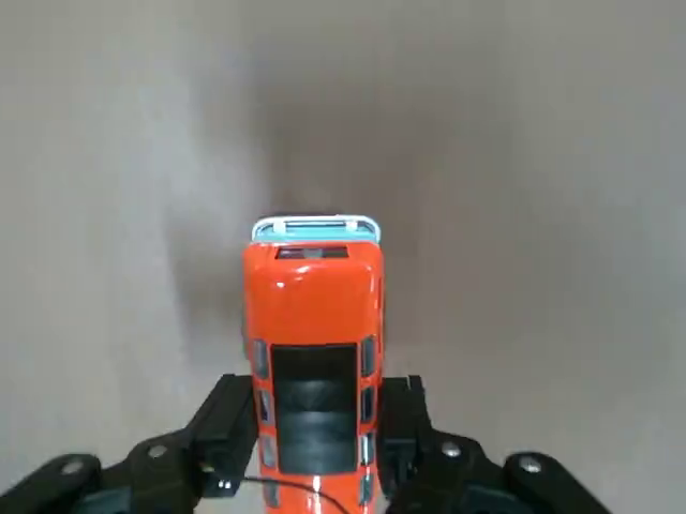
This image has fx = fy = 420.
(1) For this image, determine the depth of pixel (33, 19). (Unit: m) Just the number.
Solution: 0.142
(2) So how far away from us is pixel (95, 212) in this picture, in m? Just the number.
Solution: 0.160
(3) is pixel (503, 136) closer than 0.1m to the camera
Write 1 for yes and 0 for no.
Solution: 0
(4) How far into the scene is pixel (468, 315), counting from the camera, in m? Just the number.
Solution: 0.192
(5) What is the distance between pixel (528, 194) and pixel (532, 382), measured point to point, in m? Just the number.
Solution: 0.095
